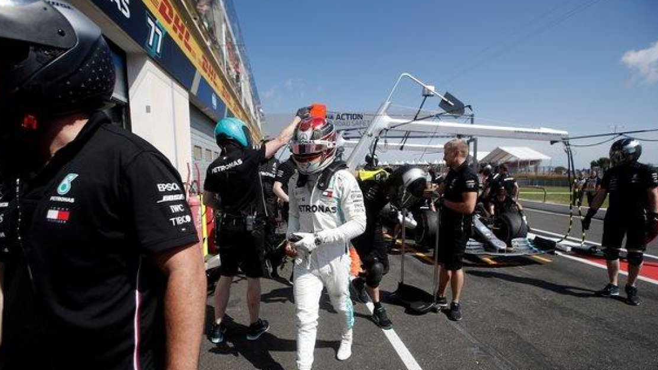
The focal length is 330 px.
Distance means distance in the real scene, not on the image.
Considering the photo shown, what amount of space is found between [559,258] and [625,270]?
103 cm

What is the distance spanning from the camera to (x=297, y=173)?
9.46 feet

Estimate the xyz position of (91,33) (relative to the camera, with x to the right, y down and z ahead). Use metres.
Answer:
(-0.73, -0.46, 1.02)

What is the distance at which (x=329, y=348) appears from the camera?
3.20 metres

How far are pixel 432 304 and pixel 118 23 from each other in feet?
17.1

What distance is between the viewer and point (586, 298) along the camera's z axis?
4.42 meters

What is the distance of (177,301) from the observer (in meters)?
0.99

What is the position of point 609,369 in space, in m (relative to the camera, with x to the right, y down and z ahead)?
(2.39, 1.57, 2.82)

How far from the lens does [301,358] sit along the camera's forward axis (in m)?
2.39

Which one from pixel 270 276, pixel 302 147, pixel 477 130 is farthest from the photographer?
pixel 477 130

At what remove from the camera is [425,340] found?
3.32 metres

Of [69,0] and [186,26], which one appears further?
[186,26]

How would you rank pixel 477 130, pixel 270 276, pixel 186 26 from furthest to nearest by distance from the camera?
pixel 477 130 → pixel 186 26 → pixel 270 276

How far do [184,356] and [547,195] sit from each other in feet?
97.9

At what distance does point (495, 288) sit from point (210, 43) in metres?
10.3

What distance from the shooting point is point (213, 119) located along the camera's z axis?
36.6 feet

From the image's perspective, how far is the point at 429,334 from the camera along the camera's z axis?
11.3 feet

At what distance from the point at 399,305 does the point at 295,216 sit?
220 centimetres

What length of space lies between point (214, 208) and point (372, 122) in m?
6.93

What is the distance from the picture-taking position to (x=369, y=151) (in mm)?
10223

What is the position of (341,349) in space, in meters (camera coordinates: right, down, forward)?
(0.11, 1.48, 3.00)

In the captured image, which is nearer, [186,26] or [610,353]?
[610,353]

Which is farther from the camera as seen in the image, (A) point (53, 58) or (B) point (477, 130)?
(B) point (477, 130)
